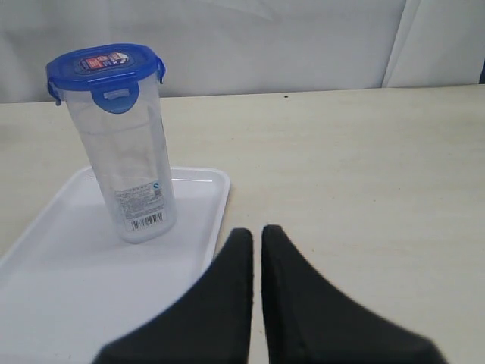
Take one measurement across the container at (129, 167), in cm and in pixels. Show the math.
Real span ~ 18.7 cm
Edges: (104, 46), (118, 236)
Span in pixels = sqrt((118 - 104)**2 + (236 - 46)**2) = 191 px
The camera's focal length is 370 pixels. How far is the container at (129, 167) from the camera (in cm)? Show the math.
Distance from the camera = focal length * real span / span in pixels = 370 * 18.7 / 191 = 36.2 cm
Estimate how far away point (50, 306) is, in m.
0.324
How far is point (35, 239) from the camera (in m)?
0.387
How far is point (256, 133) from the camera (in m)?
0.573
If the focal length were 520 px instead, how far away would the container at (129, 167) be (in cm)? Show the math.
Distance from the camera = focal length * real span / span in pixels = 520 * 18.7 / 191 = 50.9 cm
